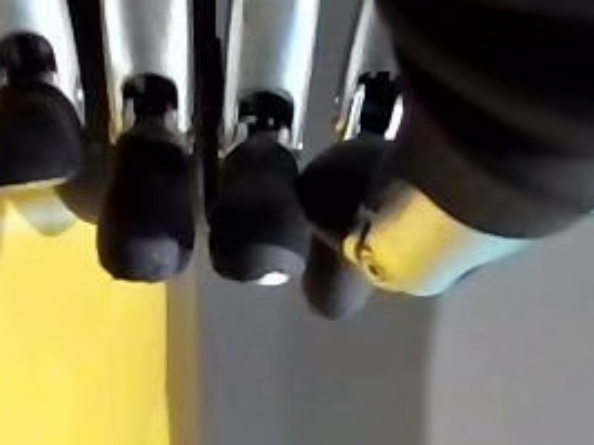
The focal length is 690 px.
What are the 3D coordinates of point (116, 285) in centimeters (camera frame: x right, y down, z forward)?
(-7.6, 2.7, 28.5)

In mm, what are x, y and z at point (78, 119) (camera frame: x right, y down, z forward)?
(-37, -18, 117)

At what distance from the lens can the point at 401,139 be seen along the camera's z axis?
91 mm

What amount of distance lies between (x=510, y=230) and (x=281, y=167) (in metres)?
0.050

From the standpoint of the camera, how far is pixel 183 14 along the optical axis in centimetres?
11.3

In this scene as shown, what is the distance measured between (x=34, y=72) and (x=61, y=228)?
4.00 inches

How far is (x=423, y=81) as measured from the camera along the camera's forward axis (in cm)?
7.4

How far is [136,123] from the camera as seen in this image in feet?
0.399

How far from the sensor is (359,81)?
127 millimetres

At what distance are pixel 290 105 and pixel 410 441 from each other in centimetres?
69.1

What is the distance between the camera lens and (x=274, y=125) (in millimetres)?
129

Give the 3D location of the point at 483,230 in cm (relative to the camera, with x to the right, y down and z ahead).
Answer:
(2.2, 0.1, 8.7)

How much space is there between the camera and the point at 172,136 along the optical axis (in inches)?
4.81

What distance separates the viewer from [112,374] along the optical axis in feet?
0.942

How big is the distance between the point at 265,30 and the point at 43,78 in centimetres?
3.7

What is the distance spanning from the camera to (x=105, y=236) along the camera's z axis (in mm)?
113

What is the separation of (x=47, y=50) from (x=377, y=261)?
61 mm
